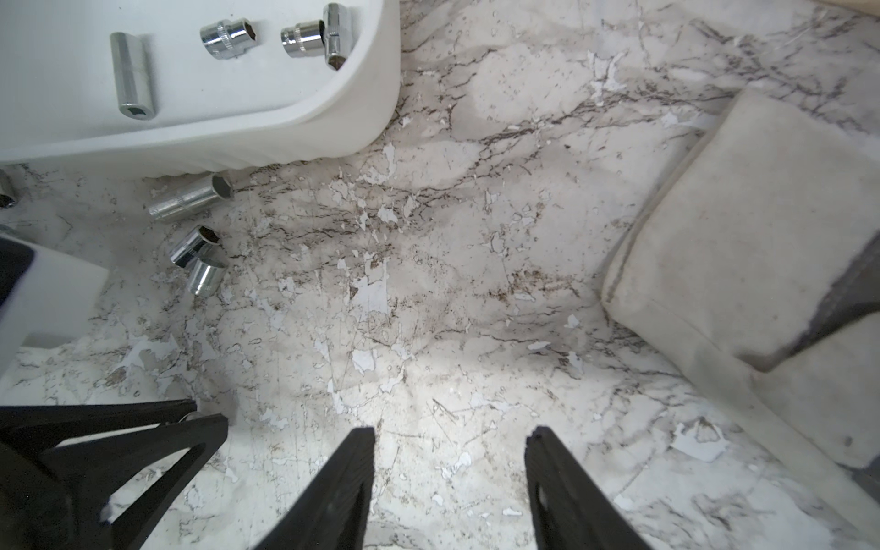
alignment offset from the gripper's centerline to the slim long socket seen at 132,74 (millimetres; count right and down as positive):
-206, -107
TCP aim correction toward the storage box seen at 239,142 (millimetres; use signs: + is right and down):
-95, -74
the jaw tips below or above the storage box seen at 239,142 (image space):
below
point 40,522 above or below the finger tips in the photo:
below
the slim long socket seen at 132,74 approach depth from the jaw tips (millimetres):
172
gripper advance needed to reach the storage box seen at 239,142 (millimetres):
89
